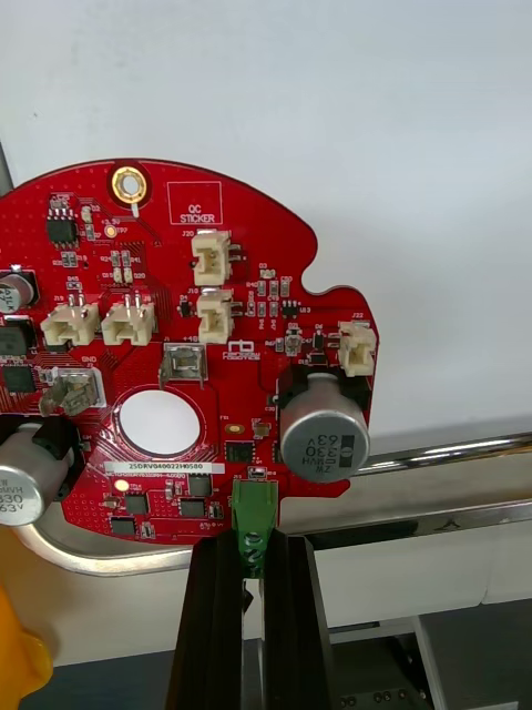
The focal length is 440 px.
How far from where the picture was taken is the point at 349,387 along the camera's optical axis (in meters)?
0.095

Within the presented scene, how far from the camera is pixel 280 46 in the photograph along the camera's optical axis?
0.463ft

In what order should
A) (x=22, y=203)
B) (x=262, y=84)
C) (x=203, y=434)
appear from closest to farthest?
(x=22, y=203) < (x=203, y=434) < (x=262, y=84)

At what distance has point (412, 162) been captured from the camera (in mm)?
158

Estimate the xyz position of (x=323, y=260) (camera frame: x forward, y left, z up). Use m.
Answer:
(0.168, -0.026, 0.032)

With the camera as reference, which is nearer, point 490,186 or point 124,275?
point 124,275

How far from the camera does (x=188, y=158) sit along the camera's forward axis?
0.495ft

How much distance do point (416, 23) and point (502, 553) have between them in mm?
254

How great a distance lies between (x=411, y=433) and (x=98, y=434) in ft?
0.475

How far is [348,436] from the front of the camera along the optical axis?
0.089 m

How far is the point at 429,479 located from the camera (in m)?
0.193

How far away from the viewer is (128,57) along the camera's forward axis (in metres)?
0.139

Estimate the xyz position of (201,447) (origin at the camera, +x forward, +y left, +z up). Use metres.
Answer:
(0.111, 0.014, -0.026)

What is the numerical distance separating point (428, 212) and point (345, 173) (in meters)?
0.036

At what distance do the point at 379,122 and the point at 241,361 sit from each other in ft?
0.350

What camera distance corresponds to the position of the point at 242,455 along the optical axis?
0.366 ft

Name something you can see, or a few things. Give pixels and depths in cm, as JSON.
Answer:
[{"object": "shiny metal tray", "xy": [453, 454], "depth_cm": 19.7}, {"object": "round red circuit board", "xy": [187, 356], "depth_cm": 10.1}, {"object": "small green block", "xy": [252, 521], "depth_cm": 10.3}]

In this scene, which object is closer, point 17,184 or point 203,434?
point 203,434
